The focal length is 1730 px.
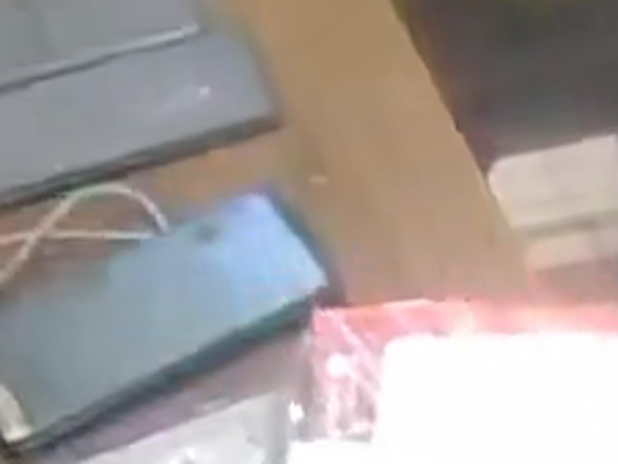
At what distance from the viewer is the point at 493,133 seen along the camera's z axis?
1.380 metres

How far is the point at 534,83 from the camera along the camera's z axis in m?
1.334

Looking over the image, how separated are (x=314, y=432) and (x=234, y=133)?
0.319 m

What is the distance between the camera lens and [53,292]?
0.770m

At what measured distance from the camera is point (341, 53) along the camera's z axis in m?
0.917

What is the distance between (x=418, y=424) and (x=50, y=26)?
0.452m

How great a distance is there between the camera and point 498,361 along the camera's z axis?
0.548m

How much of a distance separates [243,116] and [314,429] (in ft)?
1.046

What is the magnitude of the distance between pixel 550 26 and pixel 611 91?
85 mm

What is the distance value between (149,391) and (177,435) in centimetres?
3.8

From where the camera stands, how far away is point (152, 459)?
2.215 feet

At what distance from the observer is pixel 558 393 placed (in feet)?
1.740

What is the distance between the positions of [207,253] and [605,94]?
66.4 centimetres

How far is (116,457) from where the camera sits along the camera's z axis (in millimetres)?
677

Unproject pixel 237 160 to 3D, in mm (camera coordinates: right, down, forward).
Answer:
(-35, -35, 851)

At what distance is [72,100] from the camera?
87.1 cm

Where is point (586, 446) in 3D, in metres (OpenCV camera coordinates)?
(0.081, 0.063, 0.509)

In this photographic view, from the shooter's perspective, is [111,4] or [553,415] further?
[111,4]

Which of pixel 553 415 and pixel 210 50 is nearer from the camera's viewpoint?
pixel 553 415

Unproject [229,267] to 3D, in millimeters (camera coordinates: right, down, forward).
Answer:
(-35, 16, 759)
